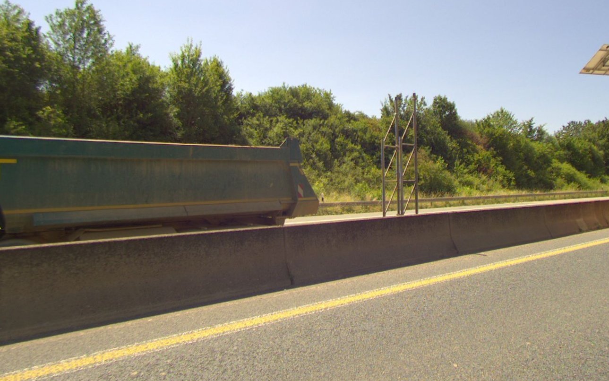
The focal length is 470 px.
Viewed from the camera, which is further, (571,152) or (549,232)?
(571,152)

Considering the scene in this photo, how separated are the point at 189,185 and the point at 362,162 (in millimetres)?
34648

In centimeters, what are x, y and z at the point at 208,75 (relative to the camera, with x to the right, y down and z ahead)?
(-763, -882, 3753)

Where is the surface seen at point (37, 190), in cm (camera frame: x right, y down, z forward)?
(-395, -1, 716)

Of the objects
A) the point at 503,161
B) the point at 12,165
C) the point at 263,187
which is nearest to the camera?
the point at 12,165

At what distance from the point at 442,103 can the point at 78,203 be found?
53.1 m

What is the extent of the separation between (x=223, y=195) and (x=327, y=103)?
4052cm

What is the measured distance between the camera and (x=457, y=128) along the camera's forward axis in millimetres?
56689

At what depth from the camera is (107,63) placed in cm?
3039

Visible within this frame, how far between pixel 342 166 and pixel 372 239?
1317 inches

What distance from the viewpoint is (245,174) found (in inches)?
368

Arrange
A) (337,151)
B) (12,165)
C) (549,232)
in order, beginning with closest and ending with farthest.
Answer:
(12,165) → (549,232) → (337,151)

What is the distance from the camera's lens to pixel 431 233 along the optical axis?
28.6 ft

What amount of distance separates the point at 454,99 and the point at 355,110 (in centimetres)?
1500

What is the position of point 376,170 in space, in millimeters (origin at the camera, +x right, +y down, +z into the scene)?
(6368, -1641, 40792)

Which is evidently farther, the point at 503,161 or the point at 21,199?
the point at 503,161

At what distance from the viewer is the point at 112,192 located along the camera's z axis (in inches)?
308

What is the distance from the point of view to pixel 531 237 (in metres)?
10.7

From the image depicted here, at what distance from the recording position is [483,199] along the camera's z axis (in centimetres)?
4192

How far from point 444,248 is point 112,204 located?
5.92 metres

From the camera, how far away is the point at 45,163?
23.7 feet

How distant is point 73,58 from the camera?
30840mm

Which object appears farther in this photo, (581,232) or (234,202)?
(581,232)
